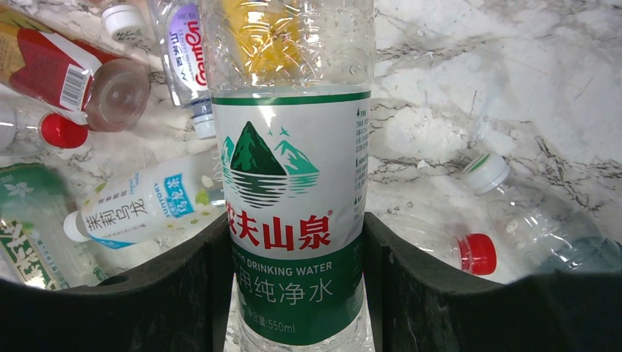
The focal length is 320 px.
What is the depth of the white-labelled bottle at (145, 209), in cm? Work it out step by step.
Actual size ≈ 5.7 cm
Edge pixels: (135, 172), (154, 237)
Size in pixels = √((154 − 135)² + (237 − 172)²) = 68 px
Depth = focal length × actual size / size in pixels = 320 × 5.7 / 68 = 26.8 cm
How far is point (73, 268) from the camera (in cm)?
29.4
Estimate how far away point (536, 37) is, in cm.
24.8
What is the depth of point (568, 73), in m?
0.249
